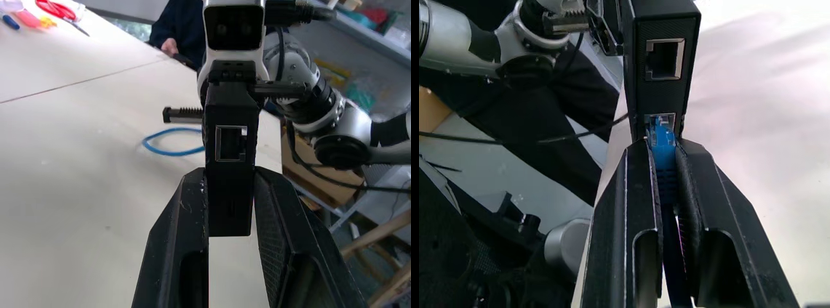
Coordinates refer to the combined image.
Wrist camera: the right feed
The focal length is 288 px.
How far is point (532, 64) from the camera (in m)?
0.331
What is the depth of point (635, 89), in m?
0.093
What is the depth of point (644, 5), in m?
0.080
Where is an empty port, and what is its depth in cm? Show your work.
Location: (663, 59)
Edges: (646, 59), (682, 59)
Size in the image = 682 - 646 = 36 px
Real size ≈ 1.1 cm
Distance = focal length × real size / size in the image = 288 × 1.1 / 36 = 8.8 cm
